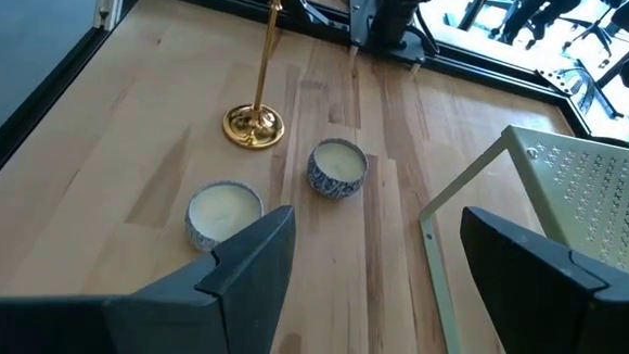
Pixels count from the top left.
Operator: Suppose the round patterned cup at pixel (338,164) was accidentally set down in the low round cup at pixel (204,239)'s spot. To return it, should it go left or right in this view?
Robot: Right.
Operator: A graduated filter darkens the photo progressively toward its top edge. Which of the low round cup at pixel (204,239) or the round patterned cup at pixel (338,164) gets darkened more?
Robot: The round patterned cup.
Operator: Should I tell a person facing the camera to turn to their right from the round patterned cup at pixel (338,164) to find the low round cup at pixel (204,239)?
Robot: Yes.
